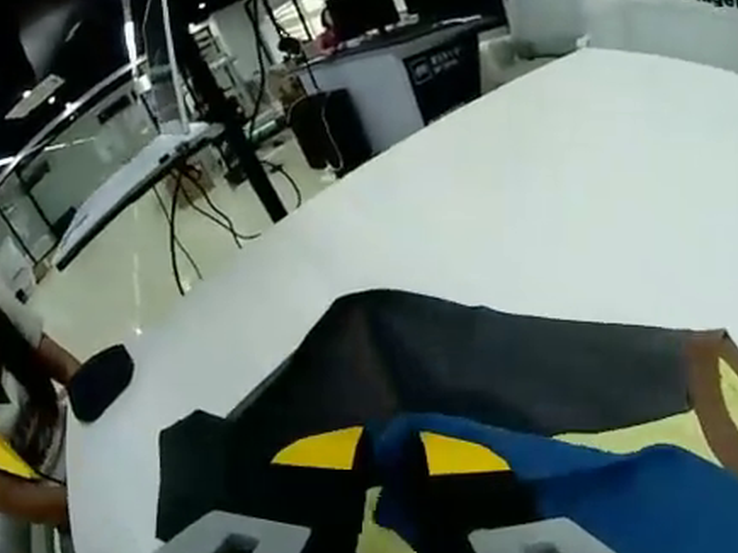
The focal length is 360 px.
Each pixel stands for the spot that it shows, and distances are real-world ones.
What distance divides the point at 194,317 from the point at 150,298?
2.305 metres

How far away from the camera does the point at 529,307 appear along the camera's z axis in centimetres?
19.7

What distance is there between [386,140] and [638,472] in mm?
2252

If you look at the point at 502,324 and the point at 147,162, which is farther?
the point at 147,162

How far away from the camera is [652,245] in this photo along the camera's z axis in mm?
188

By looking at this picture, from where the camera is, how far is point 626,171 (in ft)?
0.831

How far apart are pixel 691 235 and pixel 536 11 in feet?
6.756

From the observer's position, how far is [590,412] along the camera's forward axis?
0.440 ft

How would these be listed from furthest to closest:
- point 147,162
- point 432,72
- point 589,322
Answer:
point 432,72 > point 147,162 > point 589,322

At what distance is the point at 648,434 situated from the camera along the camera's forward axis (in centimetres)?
11.2

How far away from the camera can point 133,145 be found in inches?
177.68

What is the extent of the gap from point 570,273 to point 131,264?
11.571ft

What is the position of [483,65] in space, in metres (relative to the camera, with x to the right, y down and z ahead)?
(0.654, -1.220, 1.741)

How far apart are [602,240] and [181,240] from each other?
10.349 feet

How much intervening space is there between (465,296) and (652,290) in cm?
12.2

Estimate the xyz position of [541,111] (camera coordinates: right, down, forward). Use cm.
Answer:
(22.6, -21.8, 39.9)

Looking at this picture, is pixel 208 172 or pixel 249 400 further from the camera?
pixel 208 172

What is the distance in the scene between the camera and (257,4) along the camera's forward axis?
4397mm

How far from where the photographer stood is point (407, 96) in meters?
1.783

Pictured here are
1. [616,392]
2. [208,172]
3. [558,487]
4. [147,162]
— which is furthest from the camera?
[208,172]

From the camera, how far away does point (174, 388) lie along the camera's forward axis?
0.253 metres

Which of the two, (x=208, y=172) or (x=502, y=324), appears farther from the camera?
(x=208, y=172)

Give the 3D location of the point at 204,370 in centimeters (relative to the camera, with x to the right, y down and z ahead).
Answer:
(-13.0, 7.4, 25.6)
